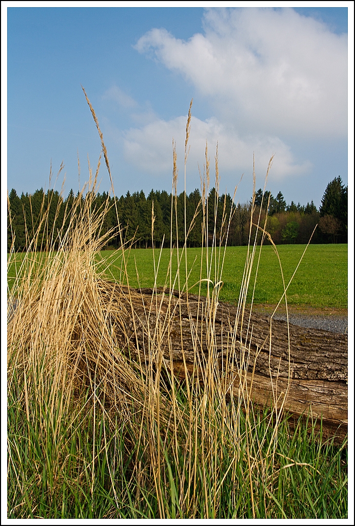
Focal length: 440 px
Input: The log width? Roughly is fine.
Output: Around 0.4m
Input: Camera distance of the log? Roughly is fine.
Output: Around 2.2m
